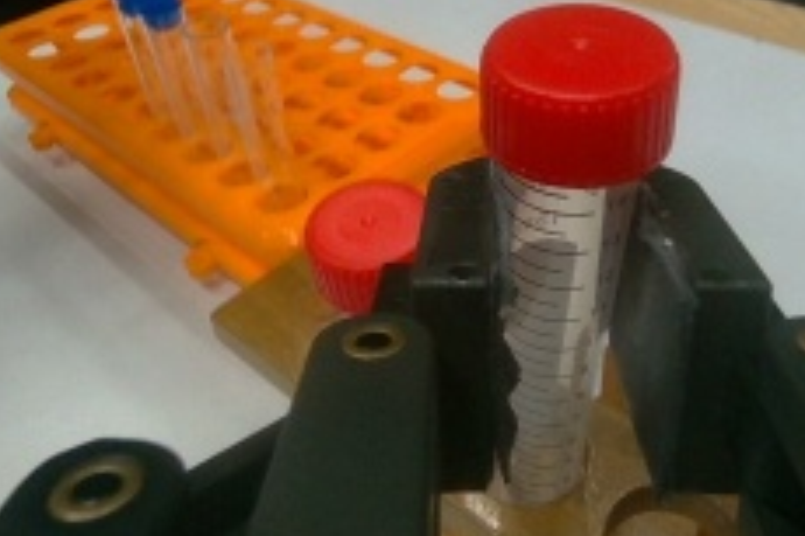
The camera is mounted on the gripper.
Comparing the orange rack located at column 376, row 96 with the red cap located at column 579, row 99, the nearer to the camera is the red cap.
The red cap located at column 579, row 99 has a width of 0.7 inches.
